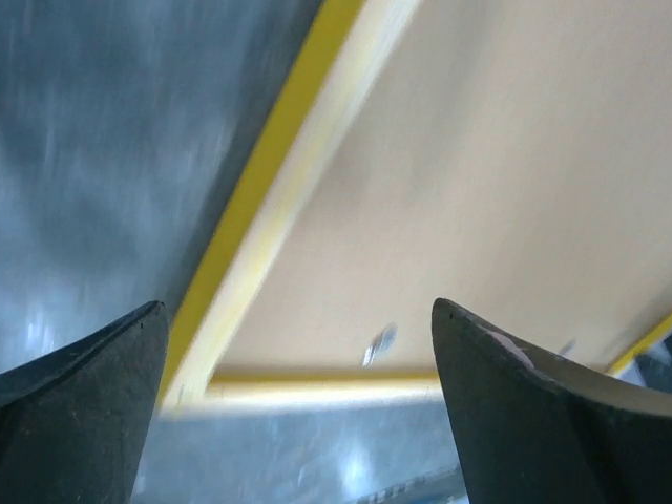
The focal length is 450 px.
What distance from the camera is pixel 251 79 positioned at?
0.130 m

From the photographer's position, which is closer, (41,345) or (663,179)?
(41,345)

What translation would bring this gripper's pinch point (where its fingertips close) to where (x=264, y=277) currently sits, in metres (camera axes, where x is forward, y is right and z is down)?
(0.027, -0.016, -0.009)

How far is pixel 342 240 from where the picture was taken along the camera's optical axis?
0.186 metres

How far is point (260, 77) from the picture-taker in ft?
0.431

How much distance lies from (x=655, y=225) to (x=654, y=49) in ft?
0.483

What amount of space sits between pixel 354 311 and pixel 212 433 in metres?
0.106

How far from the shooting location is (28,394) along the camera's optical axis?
73 mm

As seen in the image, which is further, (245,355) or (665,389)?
(665,389)

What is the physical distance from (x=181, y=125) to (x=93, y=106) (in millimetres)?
23

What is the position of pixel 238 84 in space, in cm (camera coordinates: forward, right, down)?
(12.9, -2.8, -4.8)

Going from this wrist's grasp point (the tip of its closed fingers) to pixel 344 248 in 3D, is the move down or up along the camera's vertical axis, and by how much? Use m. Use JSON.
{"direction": "up", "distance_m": 0.021}

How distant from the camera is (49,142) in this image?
11.6 cm

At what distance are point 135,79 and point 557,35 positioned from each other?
145 millimetres

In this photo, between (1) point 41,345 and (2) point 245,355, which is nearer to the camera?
(1) point 41,345

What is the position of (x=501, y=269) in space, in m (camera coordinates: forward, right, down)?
(0.252, 0.089, 0.009)

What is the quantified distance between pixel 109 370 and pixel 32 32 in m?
0.080

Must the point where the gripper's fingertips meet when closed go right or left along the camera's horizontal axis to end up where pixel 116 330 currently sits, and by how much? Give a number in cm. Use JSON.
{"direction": "left", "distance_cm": 4.3}

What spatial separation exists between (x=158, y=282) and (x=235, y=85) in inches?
3.03

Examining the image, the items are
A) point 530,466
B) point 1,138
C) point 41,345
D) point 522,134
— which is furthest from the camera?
point 522,134

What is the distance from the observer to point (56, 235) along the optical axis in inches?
5.23

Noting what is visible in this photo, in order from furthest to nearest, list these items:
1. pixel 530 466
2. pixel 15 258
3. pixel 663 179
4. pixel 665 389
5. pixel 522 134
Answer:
pixel 665 389 → pixel 663 179 → pixel 522 134 → pixel 15 258 → pixel 530 466

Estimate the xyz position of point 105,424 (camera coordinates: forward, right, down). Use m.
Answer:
(0.097, -0.051, 0.038)

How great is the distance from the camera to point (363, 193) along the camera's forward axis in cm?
17.4

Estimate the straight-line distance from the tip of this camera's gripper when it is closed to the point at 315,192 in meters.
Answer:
0.043

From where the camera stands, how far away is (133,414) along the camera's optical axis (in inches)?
4.47

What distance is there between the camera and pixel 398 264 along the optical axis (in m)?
0.211
